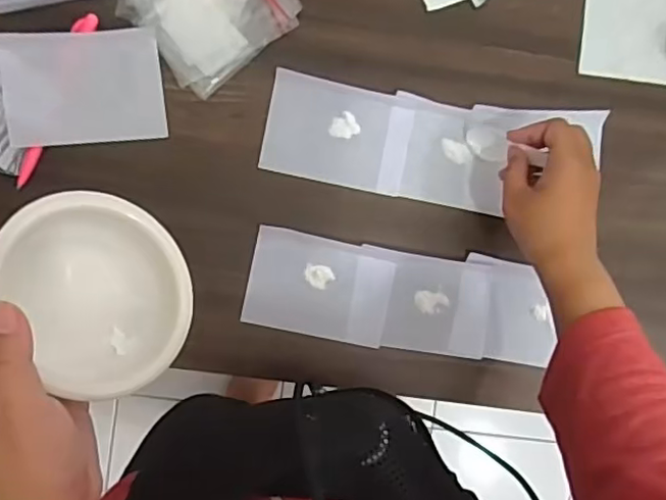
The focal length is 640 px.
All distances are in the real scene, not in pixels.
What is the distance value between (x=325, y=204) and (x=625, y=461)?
0.276 meters

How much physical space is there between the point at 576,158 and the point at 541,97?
106mm

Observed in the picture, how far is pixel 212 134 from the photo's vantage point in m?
0.496

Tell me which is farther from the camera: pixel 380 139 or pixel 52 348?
pixel 380 139

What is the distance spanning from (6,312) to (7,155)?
24.1cm

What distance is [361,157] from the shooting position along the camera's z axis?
19.95 inches

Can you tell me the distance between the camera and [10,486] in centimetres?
26.9

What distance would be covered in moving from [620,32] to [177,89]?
35.0cm

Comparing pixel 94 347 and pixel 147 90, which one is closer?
pixel 94 347

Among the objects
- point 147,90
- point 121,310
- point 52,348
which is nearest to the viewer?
point 52,348

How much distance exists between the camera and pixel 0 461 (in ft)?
0.887

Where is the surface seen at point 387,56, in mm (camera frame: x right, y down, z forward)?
(41, -147, 515)

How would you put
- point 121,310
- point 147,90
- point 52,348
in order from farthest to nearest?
1. point 147,90
2. point 121,310
3. point 52,348

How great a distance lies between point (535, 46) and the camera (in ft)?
1.699

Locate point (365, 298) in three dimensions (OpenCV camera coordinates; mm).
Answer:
(25, 40, 499)

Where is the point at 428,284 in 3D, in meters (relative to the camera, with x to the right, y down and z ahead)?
(0.075, 0.029, 0.505)

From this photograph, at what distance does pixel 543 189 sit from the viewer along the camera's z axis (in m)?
0.434

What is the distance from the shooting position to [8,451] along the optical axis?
266 millimetres

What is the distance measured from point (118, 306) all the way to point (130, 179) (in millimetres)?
164

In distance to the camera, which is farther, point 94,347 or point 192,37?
point 192,37

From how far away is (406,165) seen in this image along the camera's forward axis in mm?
509

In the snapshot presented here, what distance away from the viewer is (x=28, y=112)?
1.536 ft

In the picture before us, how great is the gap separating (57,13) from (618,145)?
0.446 metres
